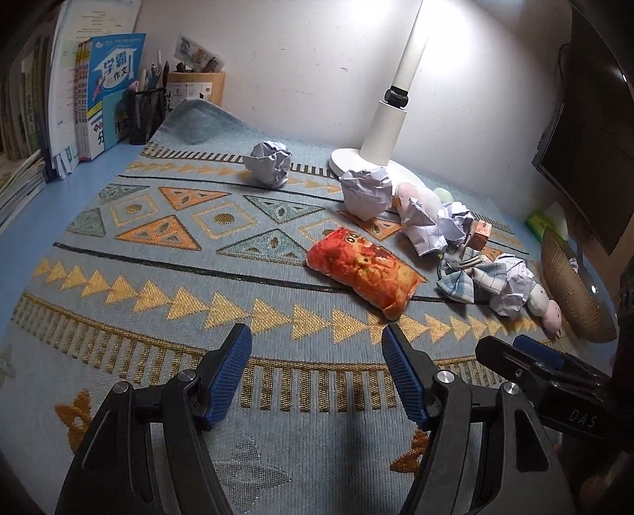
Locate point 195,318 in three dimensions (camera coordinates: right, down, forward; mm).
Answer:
(-73, 33, 133)

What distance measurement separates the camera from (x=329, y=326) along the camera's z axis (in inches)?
6.05

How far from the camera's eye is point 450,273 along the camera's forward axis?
206 millimetres

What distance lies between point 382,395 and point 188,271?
152 millimetres

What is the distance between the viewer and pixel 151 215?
0.606 feet

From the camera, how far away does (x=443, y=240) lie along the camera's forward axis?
21.4cm

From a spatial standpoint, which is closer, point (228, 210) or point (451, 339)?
point (451, 339)

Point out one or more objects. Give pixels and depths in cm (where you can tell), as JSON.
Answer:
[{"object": "orange snack bag", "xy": [363, 273], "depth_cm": 16.9}, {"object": "dark monitor", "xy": [587, 131]}, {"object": "white desk lamp", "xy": [380, 135], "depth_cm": 31.7}, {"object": "patterned mat", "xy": [167, 277], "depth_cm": 14.7}, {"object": "mesh pen holder", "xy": [145, 113]}]

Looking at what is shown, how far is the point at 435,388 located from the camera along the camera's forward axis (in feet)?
0.226

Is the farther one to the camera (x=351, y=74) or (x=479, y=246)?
(x=351, y=74)

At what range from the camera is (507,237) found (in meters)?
0.361

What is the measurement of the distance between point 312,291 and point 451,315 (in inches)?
4.89

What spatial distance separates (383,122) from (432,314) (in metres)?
0.277

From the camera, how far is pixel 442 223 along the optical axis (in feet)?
0.776

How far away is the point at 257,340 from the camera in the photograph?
0.445ft

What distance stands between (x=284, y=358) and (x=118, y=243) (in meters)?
0.164

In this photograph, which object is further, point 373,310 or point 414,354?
point 373,310

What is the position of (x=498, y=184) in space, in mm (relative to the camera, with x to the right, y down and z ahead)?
(436, -190, 433)
